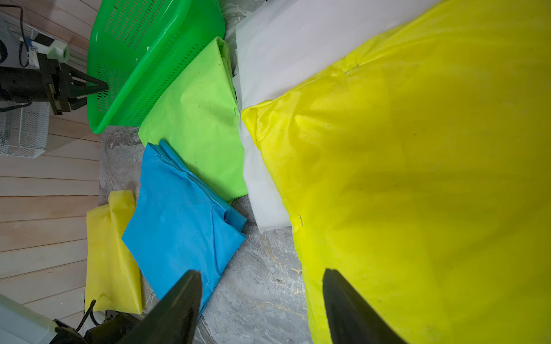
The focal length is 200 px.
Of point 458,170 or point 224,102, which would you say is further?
point 224,102

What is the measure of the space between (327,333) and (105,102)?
560 millimetres

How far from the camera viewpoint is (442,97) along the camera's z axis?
0.435 feet

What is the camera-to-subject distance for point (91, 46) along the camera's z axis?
1.400 ft

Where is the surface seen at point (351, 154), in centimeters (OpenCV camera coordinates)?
(5.9, -1.3, 15.6)

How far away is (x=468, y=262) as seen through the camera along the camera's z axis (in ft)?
0.415

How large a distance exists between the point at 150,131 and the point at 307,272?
36.9 centimetres

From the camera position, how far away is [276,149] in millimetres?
183

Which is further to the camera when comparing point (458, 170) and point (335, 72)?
point (335, 72)

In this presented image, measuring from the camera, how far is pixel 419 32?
13.9 centimetres

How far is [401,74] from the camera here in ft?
0.470

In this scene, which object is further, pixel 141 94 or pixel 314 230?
pixel 141 94

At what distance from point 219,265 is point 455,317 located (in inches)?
9.12

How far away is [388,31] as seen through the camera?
0.150 metres

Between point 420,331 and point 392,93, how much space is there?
0.155m

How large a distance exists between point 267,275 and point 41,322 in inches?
16.17

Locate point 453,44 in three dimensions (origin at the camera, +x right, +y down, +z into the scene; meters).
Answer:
(0.114, -0.076, 0.130)

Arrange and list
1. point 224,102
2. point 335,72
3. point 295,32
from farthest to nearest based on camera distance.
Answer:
point 224,102 > point 295,32 > point 335,72

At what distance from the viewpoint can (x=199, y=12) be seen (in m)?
0.265

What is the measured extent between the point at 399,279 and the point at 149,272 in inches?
15.16

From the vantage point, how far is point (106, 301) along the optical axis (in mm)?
474

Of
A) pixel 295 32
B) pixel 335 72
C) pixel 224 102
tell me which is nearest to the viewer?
pixel 335 72

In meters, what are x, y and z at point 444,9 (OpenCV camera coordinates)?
(0.112, -0.100, 0.133)
